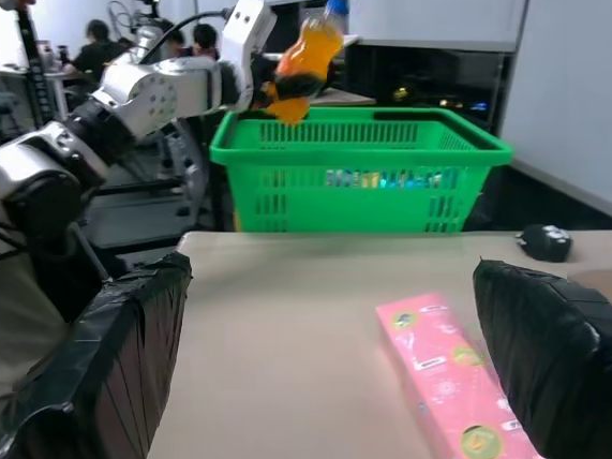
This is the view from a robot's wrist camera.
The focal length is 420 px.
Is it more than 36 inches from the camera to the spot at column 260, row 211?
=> no
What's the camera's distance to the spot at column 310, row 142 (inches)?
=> 31.3 inches
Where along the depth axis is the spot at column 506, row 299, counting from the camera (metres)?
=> 0.089 metres
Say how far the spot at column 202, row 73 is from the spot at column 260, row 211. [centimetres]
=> 22.8 centimetres
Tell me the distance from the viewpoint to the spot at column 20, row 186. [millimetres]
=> 322 millimetres
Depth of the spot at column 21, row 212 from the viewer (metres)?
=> 0.324 metres
